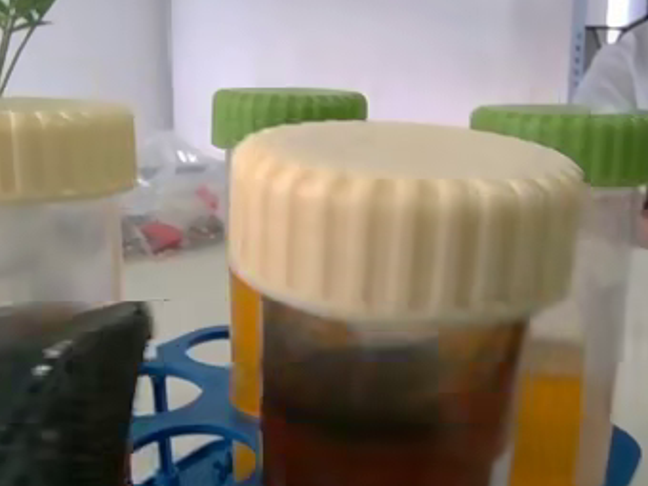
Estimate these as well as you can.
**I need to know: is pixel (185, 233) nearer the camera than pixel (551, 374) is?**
no

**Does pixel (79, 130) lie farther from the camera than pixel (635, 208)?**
no

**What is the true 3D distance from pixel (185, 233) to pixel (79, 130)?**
407 mm

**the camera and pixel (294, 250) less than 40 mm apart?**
no

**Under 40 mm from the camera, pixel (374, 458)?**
no

